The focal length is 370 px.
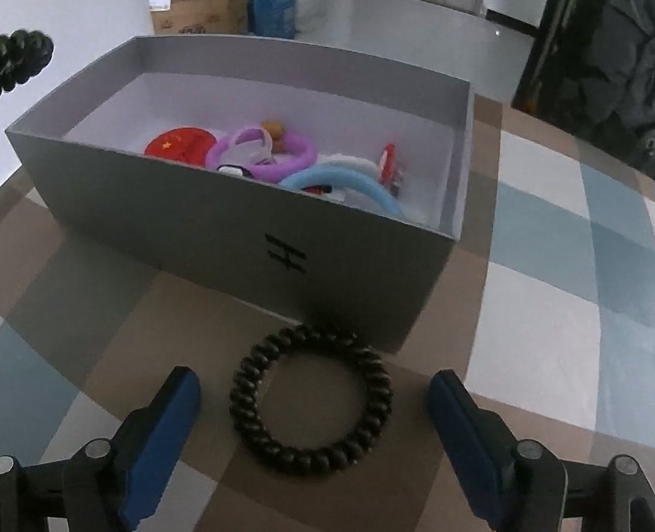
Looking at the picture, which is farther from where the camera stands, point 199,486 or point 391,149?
point 391,149

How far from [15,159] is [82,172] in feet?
3.16

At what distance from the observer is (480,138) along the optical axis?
21.1cm

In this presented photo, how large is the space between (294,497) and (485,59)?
5.606ft

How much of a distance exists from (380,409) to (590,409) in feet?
0.30

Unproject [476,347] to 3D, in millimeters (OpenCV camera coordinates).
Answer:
(57, 31, 129)

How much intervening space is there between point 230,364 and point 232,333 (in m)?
0.01

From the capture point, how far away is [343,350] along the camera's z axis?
122 mm

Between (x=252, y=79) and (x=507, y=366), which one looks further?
(x=252, y=79)

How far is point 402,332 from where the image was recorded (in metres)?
0.11

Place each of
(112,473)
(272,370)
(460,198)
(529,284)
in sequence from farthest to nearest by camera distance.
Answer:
(529,284) → (272,370) → (460,198) → (112,473)

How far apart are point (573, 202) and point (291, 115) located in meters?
0.17

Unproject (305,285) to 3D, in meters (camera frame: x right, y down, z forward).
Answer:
(-0.007, 0.006, 0.111)

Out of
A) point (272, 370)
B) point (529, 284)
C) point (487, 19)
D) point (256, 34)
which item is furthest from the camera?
point (487, 19)

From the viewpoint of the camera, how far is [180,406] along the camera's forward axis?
3.67 inches

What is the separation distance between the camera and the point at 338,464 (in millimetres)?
100

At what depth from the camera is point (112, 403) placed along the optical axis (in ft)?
0.35

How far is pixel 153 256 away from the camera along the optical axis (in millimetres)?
135

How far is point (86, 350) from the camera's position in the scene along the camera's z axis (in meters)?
0.12

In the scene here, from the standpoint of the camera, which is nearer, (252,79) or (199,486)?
(199,486)

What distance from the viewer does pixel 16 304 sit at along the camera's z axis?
0.413 feet

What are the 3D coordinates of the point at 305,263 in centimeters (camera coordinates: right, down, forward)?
(-0.6, -0.1, 10.3)

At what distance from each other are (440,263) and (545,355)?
3.31 inches
